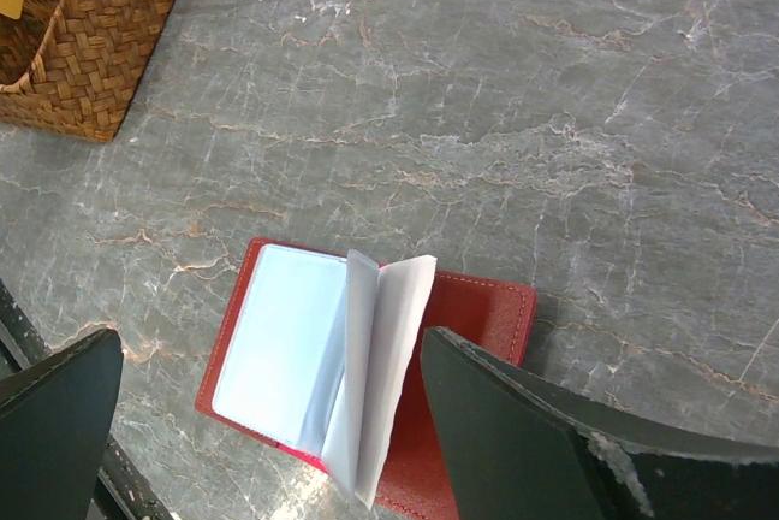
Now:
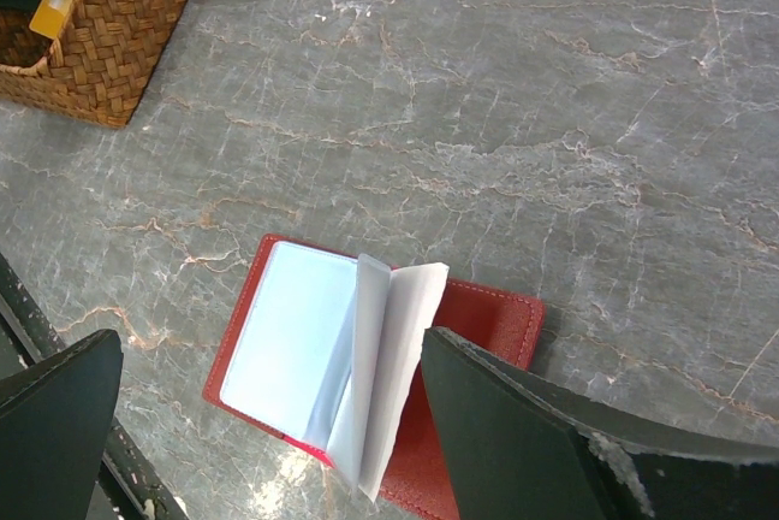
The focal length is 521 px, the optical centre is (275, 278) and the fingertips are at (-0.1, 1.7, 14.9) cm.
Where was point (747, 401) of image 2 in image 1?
[758, 384]
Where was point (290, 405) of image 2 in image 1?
[282, 411]
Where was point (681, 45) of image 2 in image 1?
[665, 19]
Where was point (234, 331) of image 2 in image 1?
[224, 338]
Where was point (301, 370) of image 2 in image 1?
[292, 374]
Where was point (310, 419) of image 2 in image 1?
[303, 425]
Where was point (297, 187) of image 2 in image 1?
[283, 189]
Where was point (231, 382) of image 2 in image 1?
[222, 390]
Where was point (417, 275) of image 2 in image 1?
[407, 269]
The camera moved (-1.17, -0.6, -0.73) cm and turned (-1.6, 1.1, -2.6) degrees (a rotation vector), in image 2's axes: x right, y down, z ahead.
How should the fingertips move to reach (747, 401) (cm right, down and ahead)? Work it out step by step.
In image 1: (758, 384)
Lens distortion: small
Corrected for the turn = (758, 384) rotated by (1.6, -1.1, 2.6) degrees = (732, 388)
Parallax in x = 732 - 747 = -15 px
Pixels from centre = 732 - 275 = 457 px
Depth = (focal length · move right - pixels from centre · move ahead) / parallax = (521 · (-1.17) - 457 · (-0.73)) / (-15) = (-609.57 - (-333.61)) / (-15) = -275.96 / (-15) = 18.4 cm
Right of the camera ≈ 16.9 cm
Down from the camera ≈ 4.4 cm
Offset = (right, down, depth) - fingertips = (16.9, 4.4, 18.4) - (-0.1, 1.7, 14.9) = (17.0, 2.7, 3.5) cm
If I closed now, would that point be between the fingertips? no
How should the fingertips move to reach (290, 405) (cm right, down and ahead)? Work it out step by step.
In image 1: (282, 411)
Lens distortion: small
Corrected for the turn = (282, 411) rotated by (1.6, -1.1, 2.6) degrees = (266, 396)
Parallax in x = 266 - 290 = -24 px
Pixels from centre = 266 - 275 = -9 px
Depth = (focal length · move right - pixels from centre · move ahead) / parallax = (521 · (-1.17) - (-9) · (-0.73)) / (-24) = (-609.57 - 6.57) / (-24) = -616.14 / (-24) = 25.7 cm
Right of the camera = (x - centre x) · depth / focal length = (290 - 275) · 25.7 / 521 = 0.7 cm
Down from the camera = (y - centre y) · depth / focal length = (405 - 278) · 25.7 / 521 = 6.3 cm
Offset = (right, down, depth) - fingertips = (0.7, 6.3, 25.7) - (-0.1, 1.7, 14.9) = (0.8, 4.6, 10.8) cm
If I closed now, would that point be between the fingertips? no
